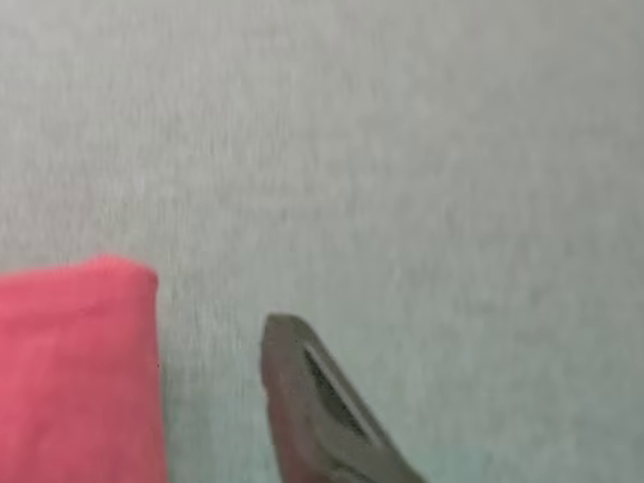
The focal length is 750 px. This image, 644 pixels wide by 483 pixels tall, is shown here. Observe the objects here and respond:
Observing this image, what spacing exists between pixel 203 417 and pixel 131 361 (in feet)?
0.095

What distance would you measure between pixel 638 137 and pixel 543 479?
0.401ft

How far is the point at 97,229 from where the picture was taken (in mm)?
206

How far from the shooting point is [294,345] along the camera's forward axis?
0.102 metres

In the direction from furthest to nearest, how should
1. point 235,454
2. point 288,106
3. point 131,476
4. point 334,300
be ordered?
point 288,106 > point 334,300 > point 235,454 > point 131,476

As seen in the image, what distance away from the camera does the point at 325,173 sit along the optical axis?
22.8cm

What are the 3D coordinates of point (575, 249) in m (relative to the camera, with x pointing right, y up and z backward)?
(0.060, -0.002, -0.212)

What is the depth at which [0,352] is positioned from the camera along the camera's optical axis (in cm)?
13.5

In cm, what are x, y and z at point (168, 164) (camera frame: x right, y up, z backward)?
(-4.6, 2.4, -22.8)

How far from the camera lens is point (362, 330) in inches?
7.36

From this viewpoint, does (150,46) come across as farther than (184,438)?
Yes

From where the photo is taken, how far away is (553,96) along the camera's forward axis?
26.3 centimetres

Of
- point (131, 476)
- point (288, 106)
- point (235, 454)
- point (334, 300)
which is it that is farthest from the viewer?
point (288, 106)

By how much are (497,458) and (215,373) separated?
6.1 centimetres

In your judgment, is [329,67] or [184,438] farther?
[329,67]

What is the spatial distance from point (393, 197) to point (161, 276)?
69 mm

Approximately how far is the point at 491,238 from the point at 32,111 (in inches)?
5.99

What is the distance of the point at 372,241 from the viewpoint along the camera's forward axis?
208mm

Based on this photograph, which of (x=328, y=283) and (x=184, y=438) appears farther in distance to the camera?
(x=328, y=283)

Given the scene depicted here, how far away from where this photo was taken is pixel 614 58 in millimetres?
284

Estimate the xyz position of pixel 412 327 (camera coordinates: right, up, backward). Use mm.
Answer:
(20, -21, -189)

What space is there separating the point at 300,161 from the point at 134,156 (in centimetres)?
5.1

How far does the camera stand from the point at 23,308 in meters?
0.144
